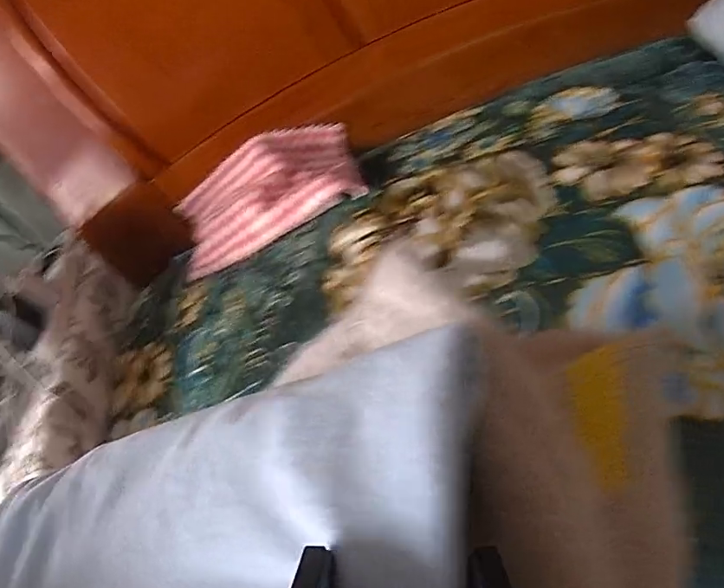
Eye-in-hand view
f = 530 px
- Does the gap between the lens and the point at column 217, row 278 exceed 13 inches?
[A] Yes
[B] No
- [A]
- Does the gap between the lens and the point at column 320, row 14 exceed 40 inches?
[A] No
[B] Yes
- [A]
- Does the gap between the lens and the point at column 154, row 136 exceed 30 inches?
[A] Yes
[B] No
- [B]
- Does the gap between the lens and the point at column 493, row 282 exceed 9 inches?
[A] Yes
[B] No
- [A]
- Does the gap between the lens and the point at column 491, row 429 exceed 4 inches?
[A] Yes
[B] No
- [A]
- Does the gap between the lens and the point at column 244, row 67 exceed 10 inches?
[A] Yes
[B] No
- [A]
